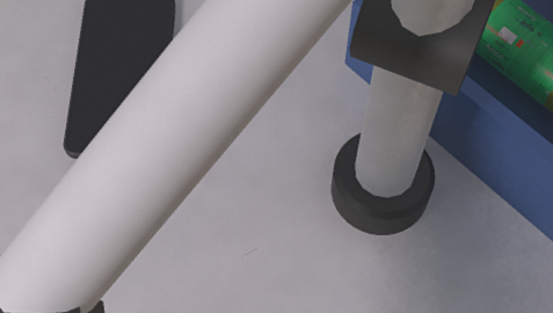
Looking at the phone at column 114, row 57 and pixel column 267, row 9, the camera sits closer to pixel column 267, row 9.
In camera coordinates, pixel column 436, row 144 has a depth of 595mm.
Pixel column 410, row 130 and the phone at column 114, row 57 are 265mm apart.
